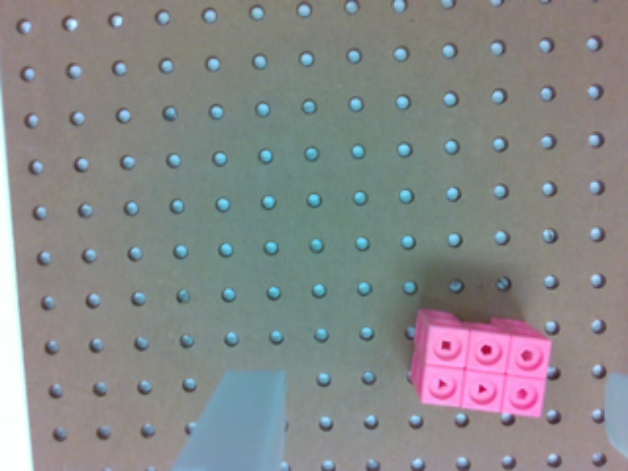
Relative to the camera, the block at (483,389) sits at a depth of 30 centimeters.
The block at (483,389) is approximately 2 centimeters in width.
